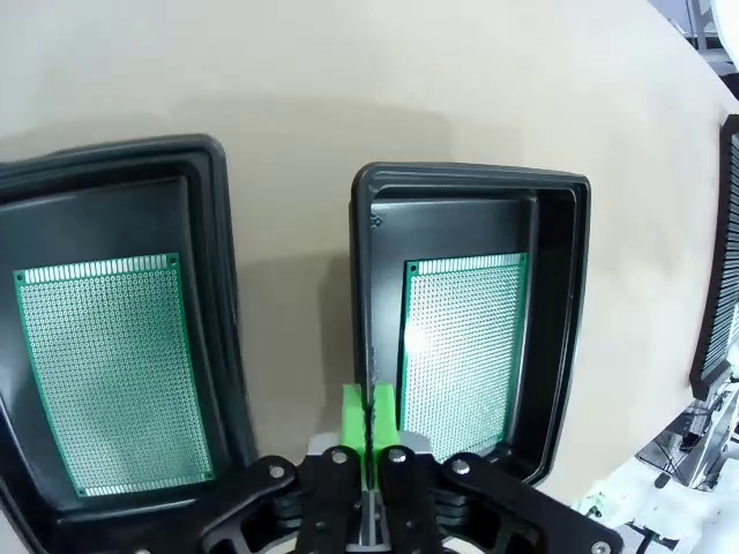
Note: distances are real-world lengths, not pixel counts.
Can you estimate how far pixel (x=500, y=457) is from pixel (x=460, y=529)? Straight line: 13.5 centimeters.
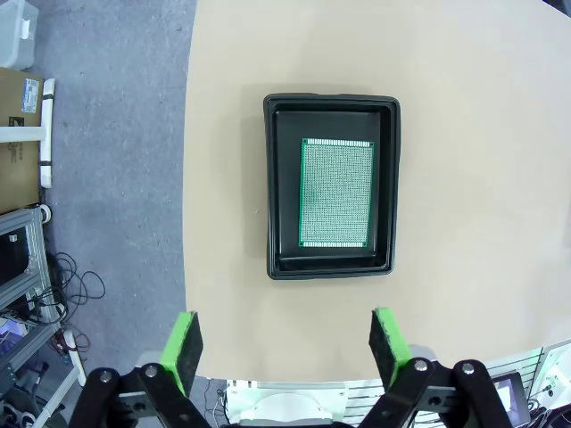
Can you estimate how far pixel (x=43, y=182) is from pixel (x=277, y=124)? Straight line: 136.0 centimeters.
